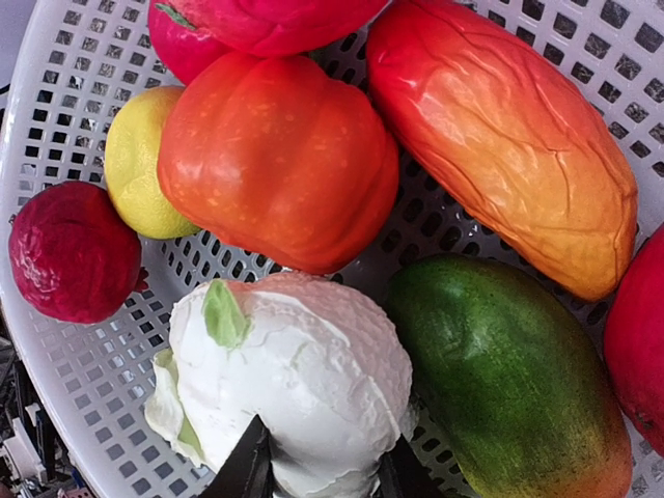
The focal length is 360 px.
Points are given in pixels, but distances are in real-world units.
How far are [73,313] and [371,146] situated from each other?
151 mm

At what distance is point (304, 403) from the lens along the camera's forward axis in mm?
73

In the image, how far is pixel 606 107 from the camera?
81 mm

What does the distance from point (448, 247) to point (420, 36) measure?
0.080 metres

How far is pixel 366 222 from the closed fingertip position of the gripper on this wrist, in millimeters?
60

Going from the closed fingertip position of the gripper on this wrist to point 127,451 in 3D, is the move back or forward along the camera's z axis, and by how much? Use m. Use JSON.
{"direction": "forward", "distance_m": 0.038}

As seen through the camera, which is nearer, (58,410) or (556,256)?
(556,256)

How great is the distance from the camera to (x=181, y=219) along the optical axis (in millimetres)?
145

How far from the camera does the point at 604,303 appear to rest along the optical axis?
0.094 m

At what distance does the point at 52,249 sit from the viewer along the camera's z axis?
12.3 cm

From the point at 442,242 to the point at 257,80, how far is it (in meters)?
0.092

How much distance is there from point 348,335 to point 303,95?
2.26 inches

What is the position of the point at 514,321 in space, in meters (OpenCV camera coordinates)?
(0.050, 0.019, 0.082)

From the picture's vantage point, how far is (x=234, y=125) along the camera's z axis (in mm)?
80

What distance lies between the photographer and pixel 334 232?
0.090m

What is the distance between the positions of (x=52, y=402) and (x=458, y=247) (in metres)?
0.201

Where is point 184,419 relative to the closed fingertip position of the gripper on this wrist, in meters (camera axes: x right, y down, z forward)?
(-0.051, 0.010, 0.019)

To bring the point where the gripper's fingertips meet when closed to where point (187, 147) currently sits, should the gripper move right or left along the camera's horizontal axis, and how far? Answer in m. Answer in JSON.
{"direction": "left", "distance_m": 0.035}

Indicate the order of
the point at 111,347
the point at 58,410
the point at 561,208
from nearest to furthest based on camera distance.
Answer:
the point at 561,208 < the point at 58,410 < the point at 111,347

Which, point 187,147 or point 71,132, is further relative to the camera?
point 71,132

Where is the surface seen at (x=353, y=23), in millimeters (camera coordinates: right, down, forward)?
(7, -53, 71)

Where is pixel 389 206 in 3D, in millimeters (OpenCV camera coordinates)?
(19, -12, 100)

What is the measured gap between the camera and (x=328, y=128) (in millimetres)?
81

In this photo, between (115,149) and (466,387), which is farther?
(115,149)

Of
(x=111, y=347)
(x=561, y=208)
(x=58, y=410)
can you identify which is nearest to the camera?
(x=561, y=208)

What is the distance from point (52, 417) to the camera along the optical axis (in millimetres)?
129

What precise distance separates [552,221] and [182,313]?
10.7 cm
